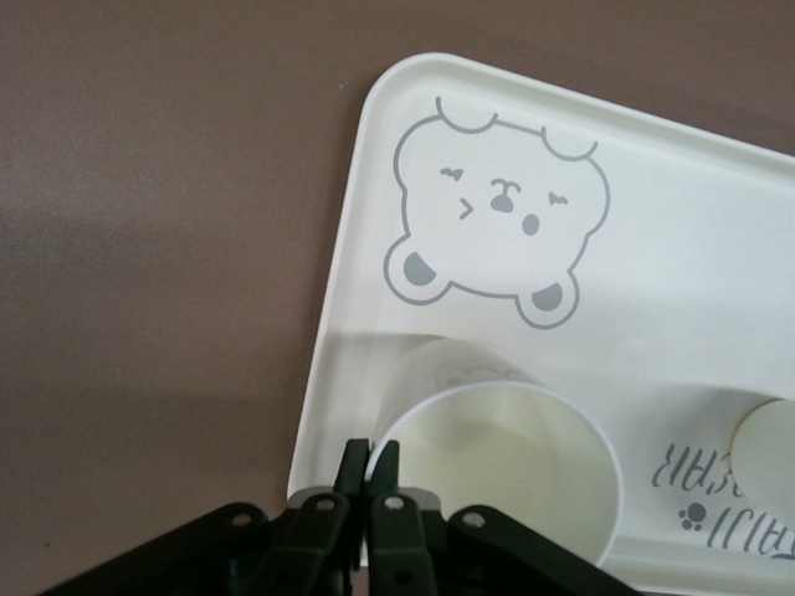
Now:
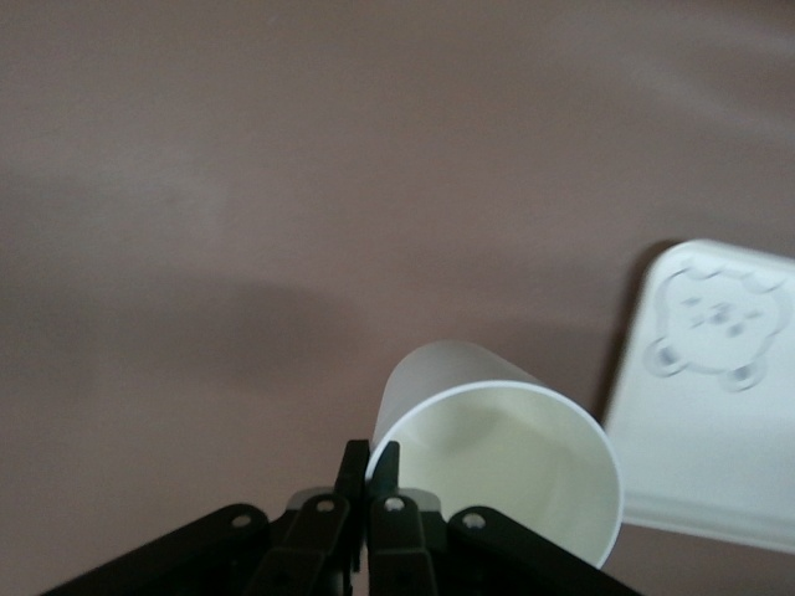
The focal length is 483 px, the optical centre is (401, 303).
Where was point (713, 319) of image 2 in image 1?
[493, 205]
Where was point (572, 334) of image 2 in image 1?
[246, 231]
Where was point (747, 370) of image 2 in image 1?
[556, 293]
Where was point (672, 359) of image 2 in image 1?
[429, 273]
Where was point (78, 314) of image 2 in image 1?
out of view
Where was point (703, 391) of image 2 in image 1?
[487, 330]
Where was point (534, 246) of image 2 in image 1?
[161, 67]
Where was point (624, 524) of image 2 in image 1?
hidden
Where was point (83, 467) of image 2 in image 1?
out of view
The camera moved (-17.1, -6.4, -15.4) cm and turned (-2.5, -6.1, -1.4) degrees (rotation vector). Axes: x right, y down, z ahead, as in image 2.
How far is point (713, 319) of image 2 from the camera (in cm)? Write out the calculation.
Same point in image 1: (493, 205)
Lens distortion: small
Corrected for the turn = (493, 205) rotated by (2.5, 6.1, 1.4) degrees = (552, 183)
Disparity in x = 552 - 713 = -161 px
Pixels from centre = 552 - 401 = 151 px
Depth = (focal length * move right - pixels from centre * move ahead) / disparity = (483 * (-17.1) - 151 * (-15.4)) / (-161) = (-8259.3 - (-2325.4)) / (-161) = -5933.9 / (-161) = 36.9 cm
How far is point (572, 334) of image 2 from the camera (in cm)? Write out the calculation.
Same point in image 1: (246, 231)
Lens distortion: small
Corrected for the turn = (246, 231) rotated by (2.5, 6.1, 1.4) degrees = (302, 209)
Disparity in x = 302 - 572 = -270 px
Pixels from centre = 302 - 401 = -99 px
Depth = (focal length * move right - pixels from centre * move ahead) / disparity = (483 * (-17.1) - (-99) * (-15.4)) / (-270) = (-8259.3 - 1524.6) / (-270) = -9783.9 / (-270) = 36.2 cm
